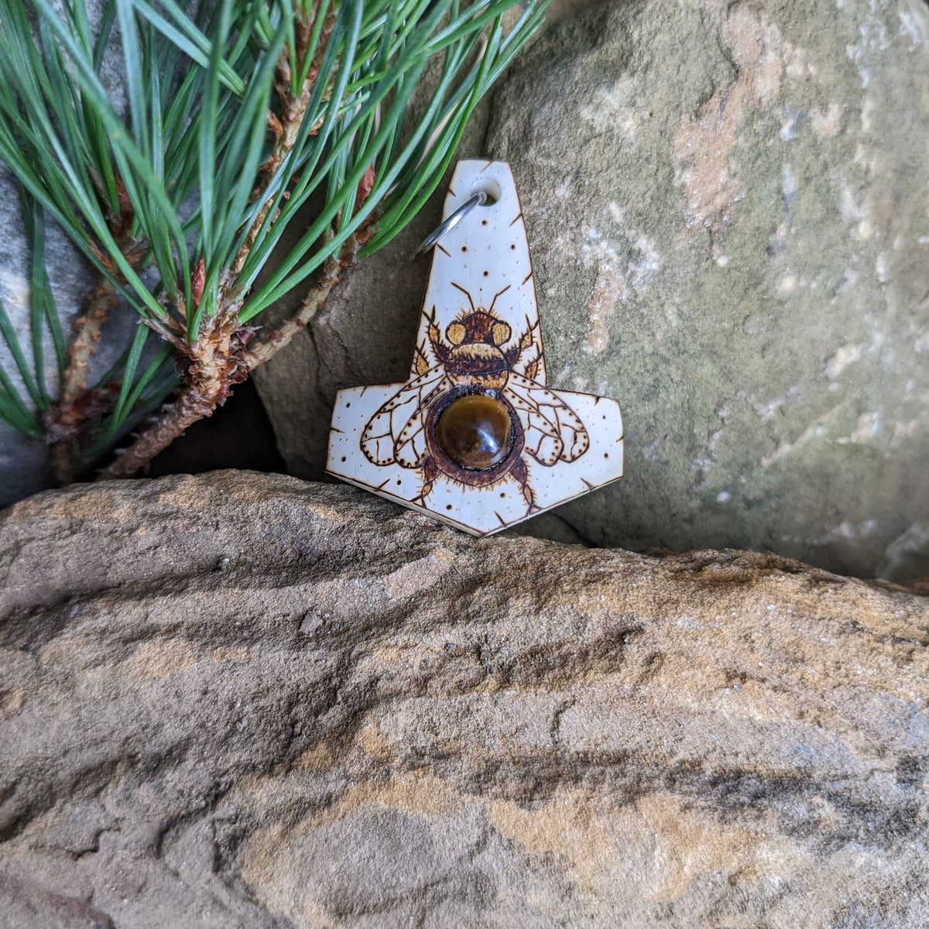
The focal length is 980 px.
What width must the gripper clear to close on the round brown gemstone? [centimeters] Format: JSON
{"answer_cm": 1.0}
What width must the gripper clear to close on the mjolnir-shaped pendant seen at 477,386? [centimeters] Format: JSON
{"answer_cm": 3.7}
Tell me the distance between the silver jump ring seen at 450,223 and the brown pine twig seen at 227,334. [centimeters] Format: JSON
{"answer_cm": 3.4}
Distance of the round brown gemstone seen at 474,432 relative to the mjolnir-shaped pendant seen at 477,386? [centimeters] Format: JSON
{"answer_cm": 0.8}
what depth is the brown pine twig seen at 227,334 at
[centimeters] Format: JSON
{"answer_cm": 11.7}
From the image, estimate how long the silver jump ring really is. [centimeters] Format: JSON
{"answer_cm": 1.3}
